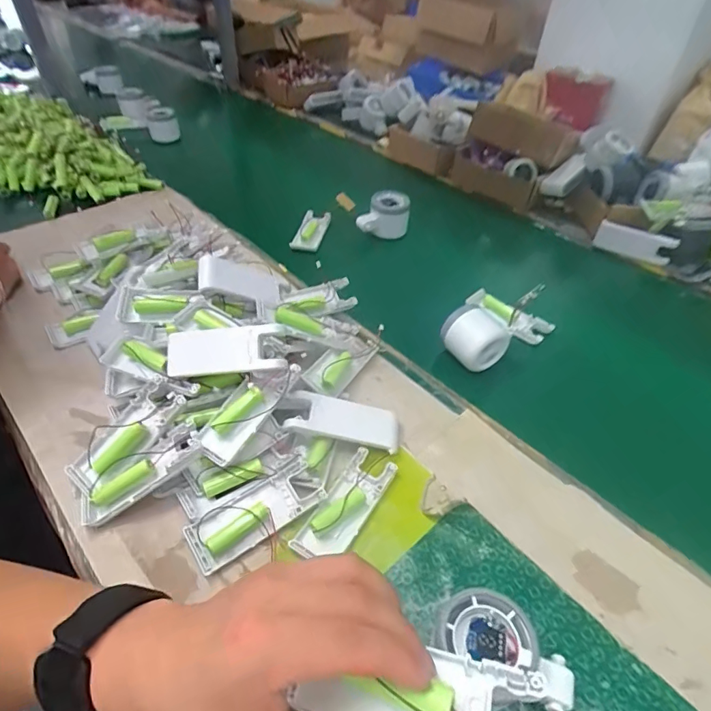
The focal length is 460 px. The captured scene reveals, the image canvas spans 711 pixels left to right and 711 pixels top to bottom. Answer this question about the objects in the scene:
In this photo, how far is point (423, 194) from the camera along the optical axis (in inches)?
36.12

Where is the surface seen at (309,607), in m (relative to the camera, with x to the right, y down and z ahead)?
(-0.019, 0.102, 0.188)

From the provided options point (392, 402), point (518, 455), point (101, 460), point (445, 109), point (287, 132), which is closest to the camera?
point (101, 460)

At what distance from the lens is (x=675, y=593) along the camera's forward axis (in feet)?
1.116

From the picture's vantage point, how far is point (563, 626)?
0.324m

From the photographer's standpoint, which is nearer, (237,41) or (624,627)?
(624,627)

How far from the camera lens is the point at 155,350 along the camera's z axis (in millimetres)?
423

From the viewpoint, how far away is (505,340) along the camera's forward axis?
502 millimetres

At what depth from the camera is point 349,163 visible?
1.090 meters

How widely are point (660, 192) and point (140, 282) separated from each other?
0.736 m

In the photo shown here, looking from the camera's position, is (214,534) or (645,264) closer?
(214,534)

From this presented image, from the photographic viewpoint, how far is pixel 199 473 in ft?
1.232

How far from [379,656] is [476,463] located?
254 millimetres

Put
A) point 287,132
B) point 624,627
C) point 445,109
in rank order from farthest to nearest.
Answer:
point 287,132
point 445,109
point 624,627

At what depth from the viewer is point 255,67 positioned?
1172 millimetres

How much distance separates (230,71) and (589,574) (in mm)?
1489

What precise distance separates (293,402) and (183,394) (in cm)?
9.5

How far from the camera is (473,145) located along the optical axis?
0.820 m

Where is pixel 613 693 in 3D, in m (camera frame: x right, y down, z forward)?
(0.166, 0.217, 0.297)

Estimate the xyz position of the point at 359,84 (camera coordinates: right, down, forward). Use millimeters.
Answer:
(8, -603, 1029)

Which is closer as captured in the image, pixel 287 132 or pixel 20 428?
pixel 20 428

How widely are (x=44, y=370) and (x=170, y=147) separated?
2.410 ft

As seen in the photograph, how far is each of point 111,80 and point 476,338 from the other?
1.377 meters
